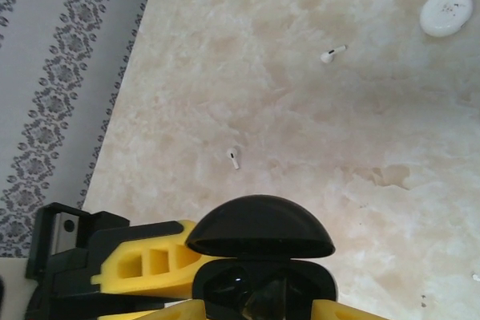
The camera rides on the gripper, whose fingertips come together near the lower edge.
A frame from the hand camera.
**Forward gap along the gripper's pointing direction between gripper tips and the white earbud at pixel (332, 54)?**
372 mm ahead.

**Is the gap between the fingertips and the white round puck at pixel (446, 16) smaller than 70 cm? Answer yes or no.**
Yes

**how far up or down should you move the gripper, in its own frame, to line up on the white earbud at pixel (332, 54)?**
Move 61 mm up.

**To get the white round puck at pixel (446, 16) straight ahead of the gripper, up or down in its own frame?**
Move up.

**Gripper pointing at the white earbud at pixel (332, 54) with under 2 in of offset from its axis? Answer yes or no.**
No

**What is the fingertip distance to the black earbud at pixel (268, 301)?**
Distance is 6 mm.

